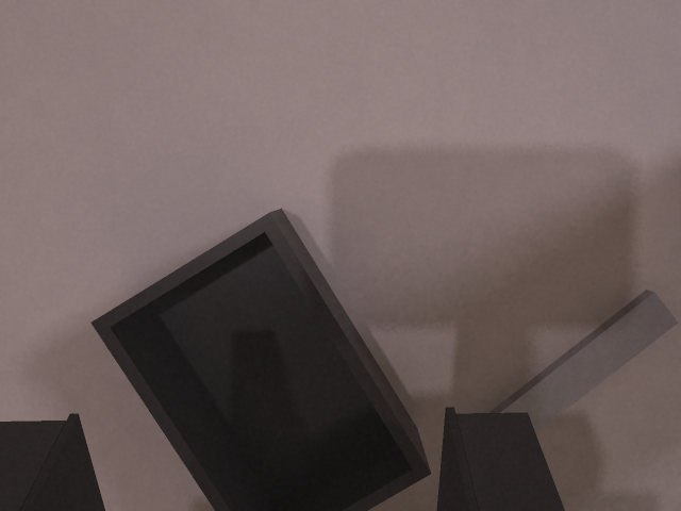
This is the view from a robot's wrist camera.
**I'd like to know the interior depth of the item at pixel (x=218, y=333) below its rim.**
1.0 inches

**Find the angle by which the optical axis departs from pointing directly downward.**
6°

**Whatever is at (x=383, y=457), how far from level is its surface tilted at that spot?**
90°

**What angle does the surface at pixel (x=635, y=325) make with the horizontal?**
0°

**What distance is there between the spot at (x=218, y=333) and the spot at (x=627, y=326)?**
4.1 inches

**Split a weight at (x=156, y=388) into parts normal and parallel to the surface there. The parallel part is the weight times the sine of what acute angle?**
89°

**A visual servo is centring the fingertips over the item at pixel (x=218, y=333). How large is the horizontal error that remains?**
0.5 inches

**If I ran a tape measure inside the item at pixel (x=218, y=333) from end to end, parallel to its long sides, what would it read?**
2.5 inches

